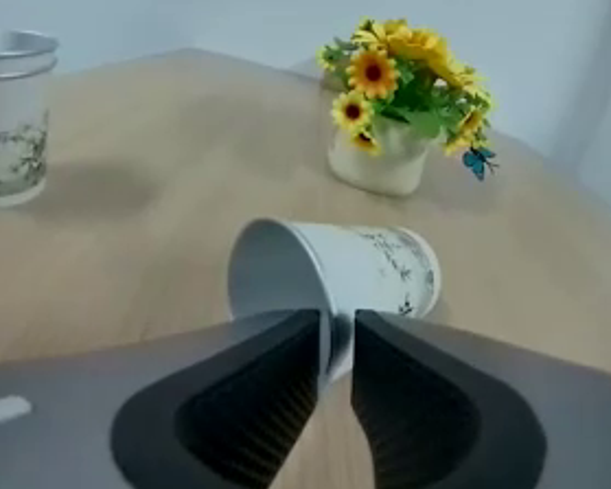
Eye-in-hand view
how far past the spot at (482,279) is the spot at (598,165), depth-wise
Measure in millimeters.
562mm
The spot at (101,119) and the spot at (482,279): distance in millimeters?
387mm
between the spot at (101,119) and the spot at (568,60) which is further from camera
the spot at (568,60)
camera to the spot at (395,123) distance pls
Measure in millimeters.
263mm
